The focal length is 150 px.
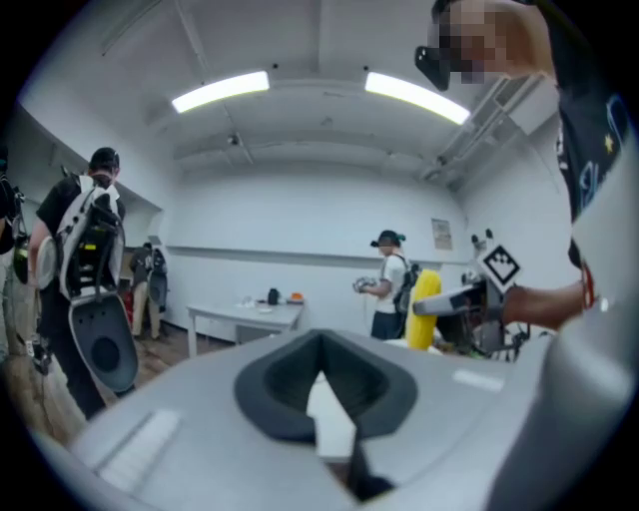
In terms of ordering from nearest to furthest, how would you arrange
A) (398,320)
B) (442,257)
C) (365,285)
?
(398,320) < (365,285) < (442,257)

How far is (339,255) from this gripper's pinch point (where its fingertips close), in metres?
2.110

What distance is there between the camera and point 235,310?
128.5cm

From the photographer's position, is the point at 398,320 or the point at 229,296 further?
the point at 229,296

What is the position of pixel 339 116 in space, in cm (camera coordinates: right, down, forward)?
(27.5, -202.3, 171.8)

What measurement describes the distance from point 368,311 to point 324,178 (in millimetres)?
2240

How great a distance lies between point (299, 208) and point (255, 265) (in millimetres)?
1114

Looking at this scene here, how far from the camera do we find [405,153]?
197.8 centimetres

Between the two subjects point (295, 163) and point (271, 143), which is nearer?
point (271, 143)

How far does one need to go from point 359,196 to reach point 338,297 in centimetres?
163.8

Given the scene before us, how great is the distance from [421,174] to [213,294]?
416.8 cm

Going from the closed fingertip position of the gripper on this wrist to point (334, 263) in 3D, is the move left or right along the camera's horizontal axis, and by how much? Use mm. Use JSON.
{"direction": "right", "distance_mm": 197}

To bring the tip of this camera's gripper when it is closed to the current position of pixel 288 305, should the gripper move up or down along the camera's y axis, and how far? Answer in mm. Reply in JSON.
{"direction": "down", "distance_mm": 613}

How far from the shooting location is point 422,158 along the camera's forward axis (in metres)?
2.008

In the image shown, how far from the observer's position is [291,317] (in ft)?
4.148

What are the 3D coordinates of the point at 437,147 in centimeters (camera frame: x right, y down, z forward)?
(203.1, -188.4, 188.7)

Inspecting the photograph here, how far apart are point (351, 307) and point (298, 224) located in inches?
57.84

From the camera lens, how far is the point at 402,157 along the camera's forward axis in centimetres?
205.3

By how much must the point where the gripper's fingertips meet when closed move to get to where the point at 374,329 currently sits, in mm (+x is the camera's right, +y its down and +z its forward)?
(439, 568, 1026)

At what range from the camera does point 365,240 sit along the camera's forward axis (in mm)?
2188

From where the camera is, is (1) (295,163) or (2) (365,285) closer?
(2) (365,285)

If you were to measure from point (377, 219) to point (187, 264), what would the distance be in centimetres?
334.7

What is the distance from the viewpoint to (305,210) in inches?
88.27

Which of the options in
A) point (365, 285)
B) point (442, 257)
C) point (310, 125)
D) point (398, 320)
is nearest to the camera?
point (398, 320)

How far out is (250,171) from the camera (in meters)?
2.353

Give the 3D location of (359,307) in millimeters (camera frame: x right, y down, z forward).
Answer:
(568, 774, 2097)

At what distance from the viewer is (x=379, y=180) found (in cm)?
239.4
